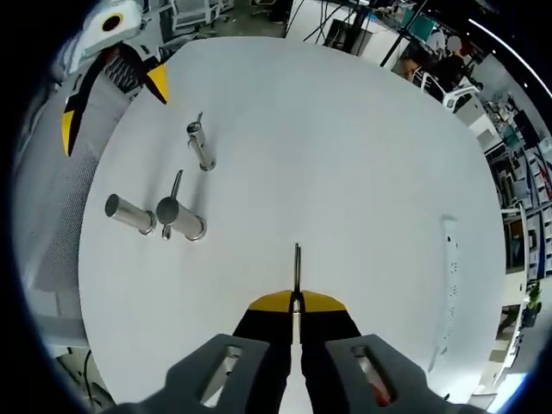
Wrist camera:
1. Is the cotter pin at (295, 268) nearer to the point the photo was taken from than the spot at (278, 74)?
Yes.
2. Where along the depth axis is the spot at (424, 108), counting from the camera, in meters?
0.334
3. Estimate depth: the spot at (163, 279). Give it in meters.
0.146
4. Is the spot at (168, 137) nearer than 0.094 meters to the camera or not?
No.
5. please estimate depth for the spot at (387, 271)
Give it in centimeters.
18.9
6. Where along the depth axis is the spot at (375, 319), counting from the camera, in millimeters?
170
